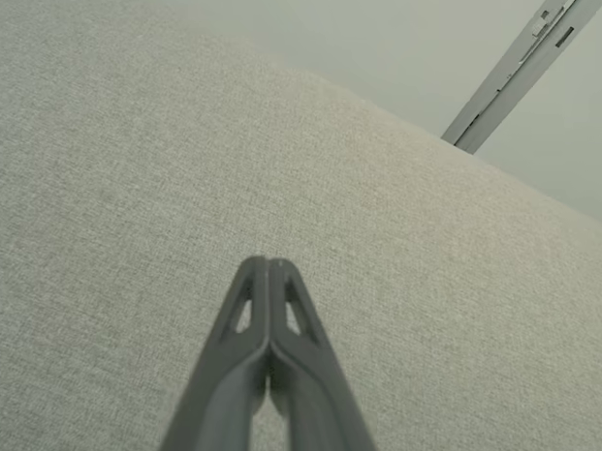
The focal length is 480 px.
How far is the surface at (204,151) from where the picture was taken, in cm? 29.9
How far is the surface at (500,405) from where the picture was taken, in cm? 26.3
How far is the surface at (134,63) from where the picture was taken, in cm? 34.3
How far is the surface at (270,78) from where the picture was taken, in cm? 43.0
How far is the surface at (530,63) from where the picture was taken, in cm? 83.9
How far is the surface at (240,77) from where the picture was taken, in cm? 40.2
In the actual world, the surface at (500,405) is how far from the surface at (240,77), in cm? 30.8
